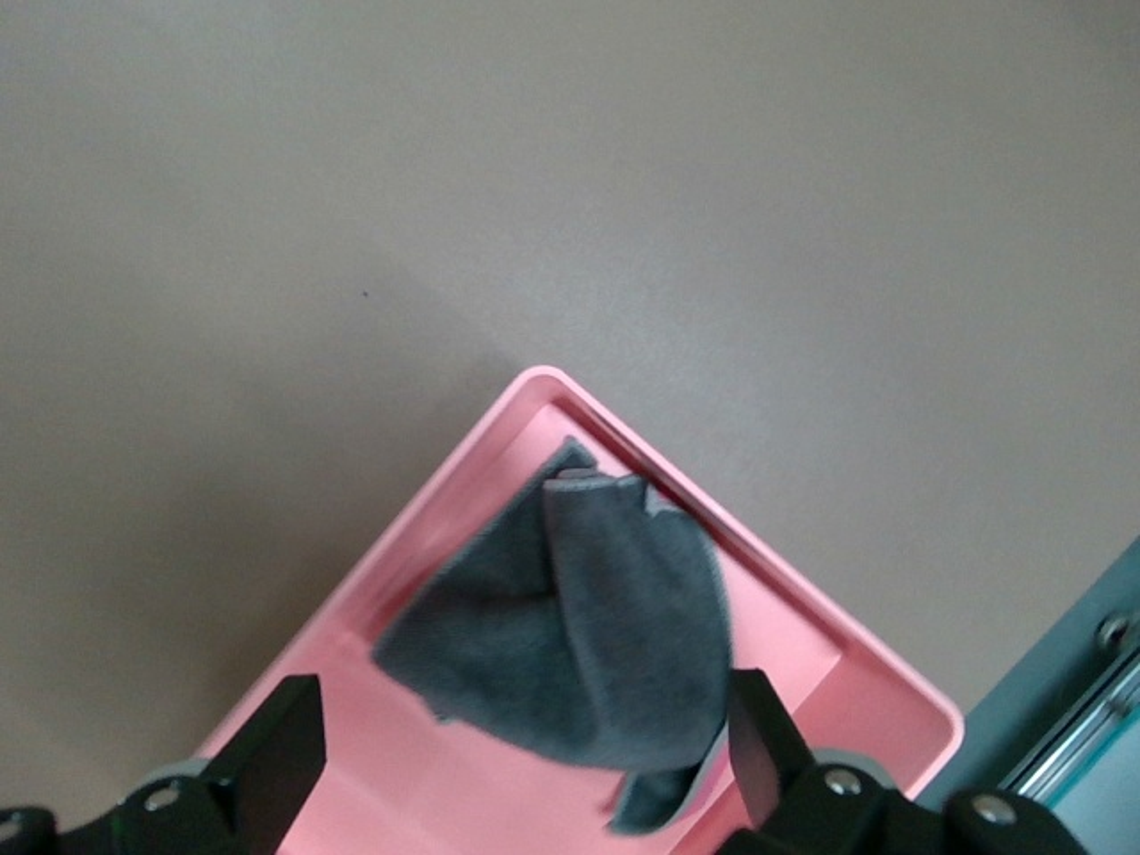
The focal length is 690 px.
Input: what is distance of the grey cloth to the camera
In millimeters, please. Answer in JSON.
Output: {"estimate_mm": 365}
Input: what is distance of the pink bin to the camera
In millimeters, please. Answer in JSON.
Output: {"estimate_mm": 390}
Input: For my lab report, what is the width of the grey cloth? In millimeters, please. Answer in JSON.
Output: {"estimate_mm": 168}
